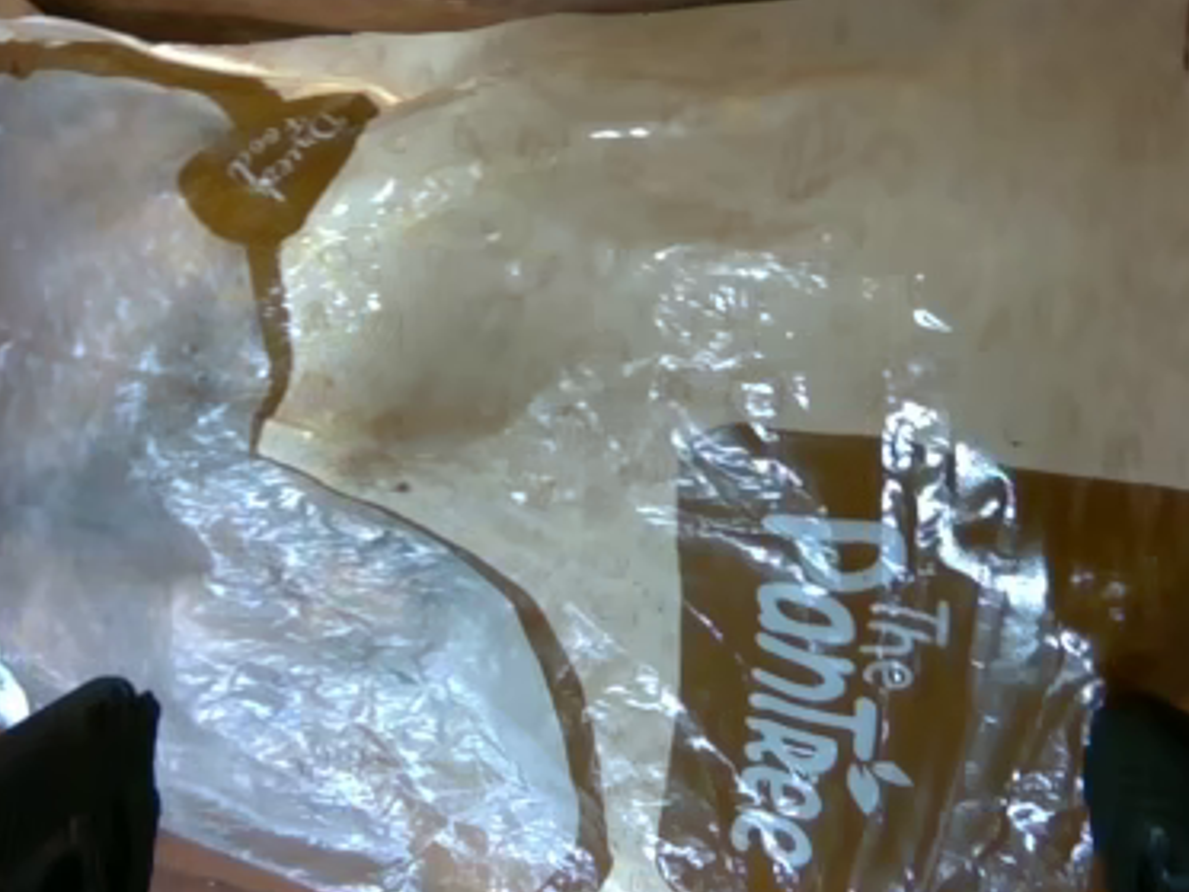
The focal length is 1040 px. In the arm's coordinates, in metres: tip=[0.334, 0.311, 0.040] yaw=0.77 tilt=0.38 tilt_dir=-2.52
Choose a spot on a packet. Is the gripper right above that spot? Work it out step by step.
Packet: at (618, 410)
Where the gripper would land: (717, 616)
Gap right in the picture ≈ -0.012 m
Gap up in the picture ≈ 0.022 m
Picture right, in the arm's axes = (cos(yaw), sin(yaw)) = (cos(0.77), sin(0.77)) = (0.718, 0.696)
Picture up, in the arm's axes = (-sin(yaw), cos(yaw)) = (-0.696, 0.718)
Move = gap right × picture right + gap up × picture up = -0.012 × (0.718, 0.696) + 0.022 × (-0.696, 0.718) = (-0.024, 0.007) m
Target = tip + move = (0.334, 0.311) + (-0.024, 0.007) = (0.310, 0.318) m
Distance to move = √((-0.024)² + 0.007²) = 0.025 m
Lined up (within 0.02 m)? 0.025 ≥ 0.02, so no
